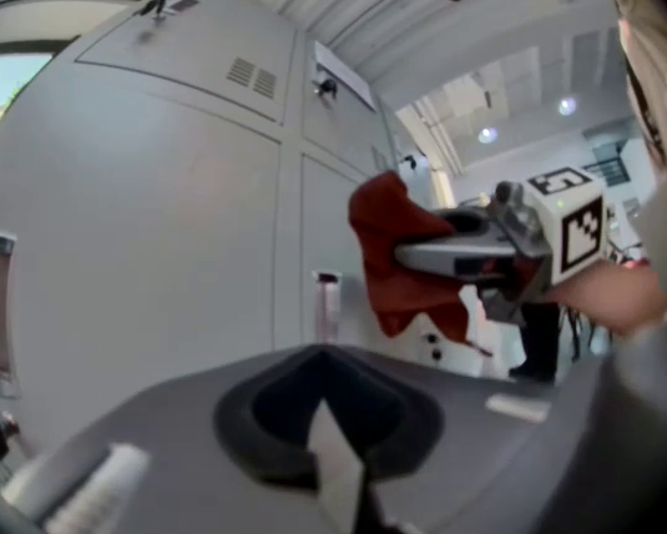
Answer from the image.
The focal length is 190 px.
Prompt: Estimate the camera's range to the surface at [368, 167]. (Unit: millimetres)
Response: 323 millimetres

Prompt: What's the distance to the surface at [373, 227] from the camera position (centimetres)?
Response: 14.8 centimetres

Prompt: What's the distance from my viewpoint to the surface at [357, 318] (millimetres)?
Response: 241 millimetres

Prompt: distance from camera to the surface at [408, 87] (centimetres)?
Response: 106.1 centimetres

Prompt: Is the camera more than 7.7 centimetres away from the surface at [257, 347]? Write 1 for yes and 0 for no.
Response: 1

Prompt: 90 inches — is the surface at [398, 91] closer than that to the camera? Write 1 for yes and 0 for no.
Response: 1

